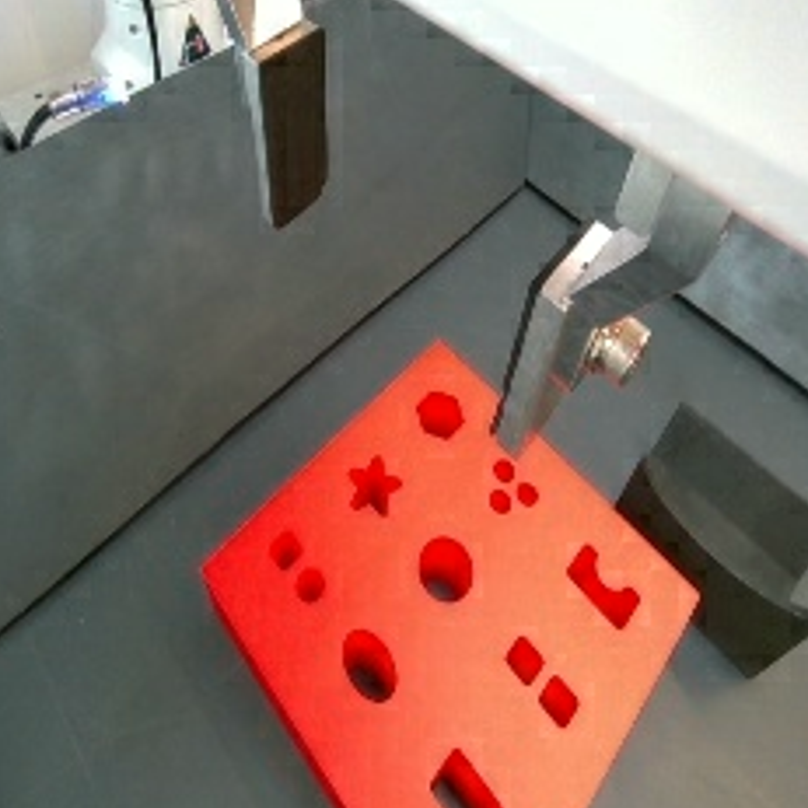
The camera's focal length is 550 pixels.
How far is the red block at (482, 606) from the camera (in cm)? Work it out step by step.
Real size ≈ 22.6 cm
Opposite edges: (317, 772), (594, 495)
Apparent size = √((594 - 317)² + (772 - 495)²) = 392 px
Depth = focal length × real size / apparent size = 550 × 22.6 / 392 = 31.7 cm
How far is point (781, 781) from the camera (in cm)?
34.1
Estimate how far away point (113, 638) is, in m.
0.376
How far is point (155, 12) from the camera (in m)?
0.533
